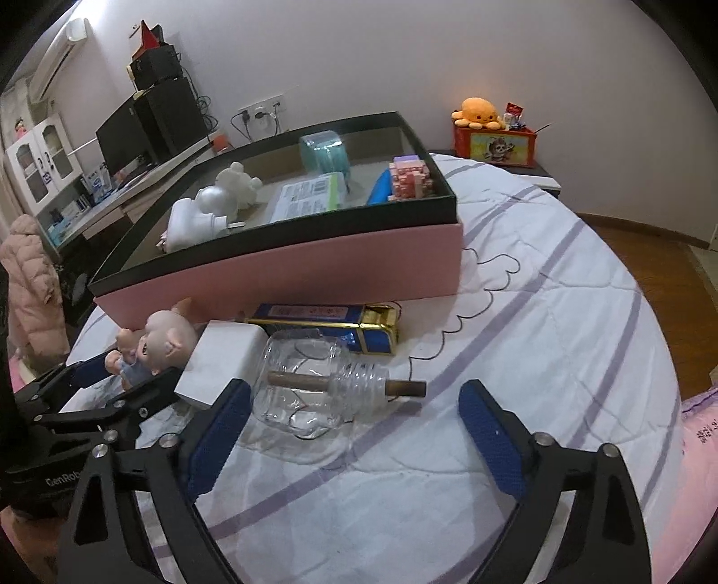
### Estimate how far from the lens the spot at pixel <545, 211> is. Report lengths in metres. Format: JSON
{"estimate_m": 0.179}

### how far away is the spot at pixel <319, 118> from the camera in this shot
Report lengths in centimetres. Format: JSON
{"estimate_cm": 105.3}

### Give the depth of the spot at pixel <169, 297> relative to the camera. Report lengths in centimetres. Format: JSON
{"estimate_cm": 15.7}

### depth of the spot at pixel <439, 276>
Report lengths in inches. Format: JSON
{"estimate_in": 5.5}

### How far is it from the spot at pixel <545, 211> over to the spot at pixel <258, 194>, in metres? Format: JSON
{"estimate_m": 0.300}

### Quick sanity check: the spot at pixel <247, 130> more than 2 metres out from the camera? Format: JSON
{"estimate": false}

